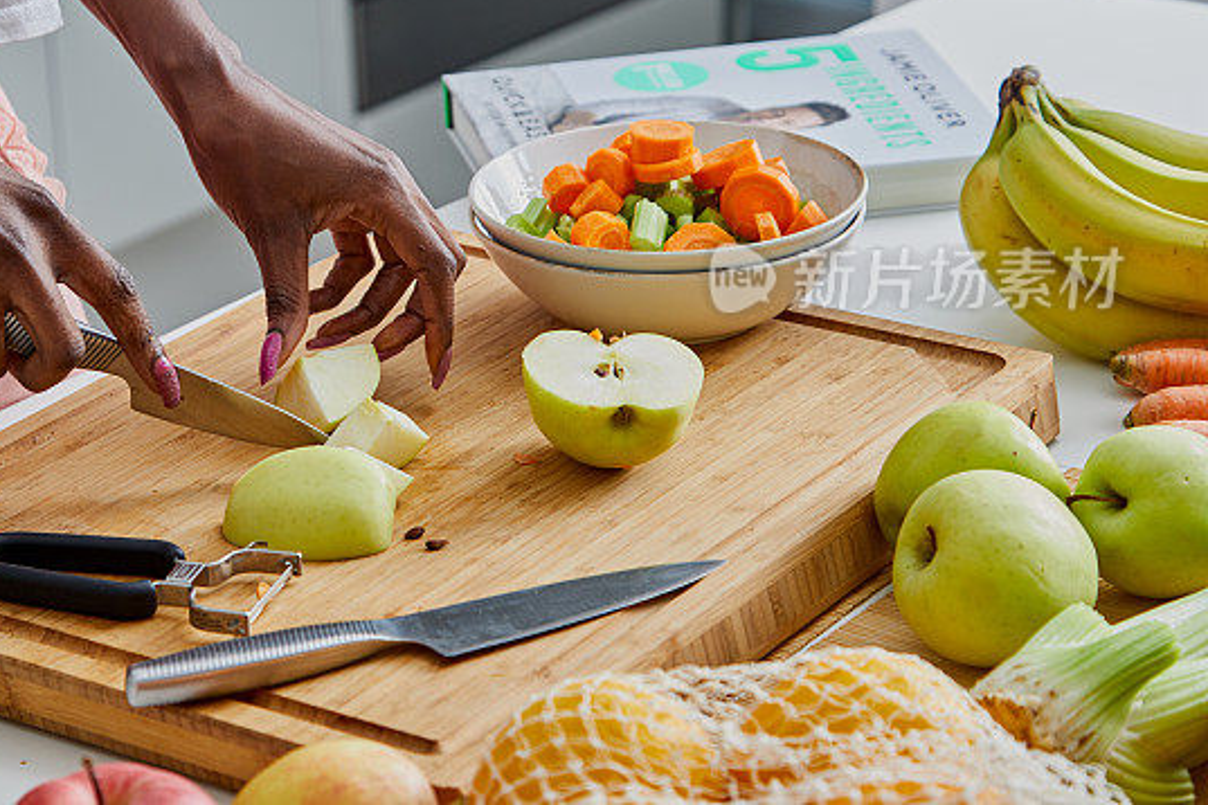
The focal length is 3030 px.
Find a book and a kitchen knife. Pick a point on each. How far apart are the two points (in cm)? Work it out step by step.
Book: at (752, 88), depth ≈ 168.4 cm
Kitchen knife: at (397, 632), depth ≈ 115.7 cm
Difference in the image plane ≈ 32.2 cm
Depth difference = 168.4 - 115.7 = 52.7 cm
Total distance = sqrt(difference in the image plane^2 + depth difference^2) = sqrt(32.2^2 + 52.7^2) = 61.8 cm
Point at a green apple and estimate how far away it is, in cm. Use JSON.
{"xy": [988, 563], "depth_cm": 113.0}
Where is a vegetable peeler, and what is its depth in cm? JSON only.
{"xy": [118, 599], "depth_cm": 119.8}
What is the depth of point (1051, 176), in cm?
138.7
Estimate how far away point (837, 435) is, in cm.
132.5
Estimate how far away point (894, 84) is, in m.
1.69
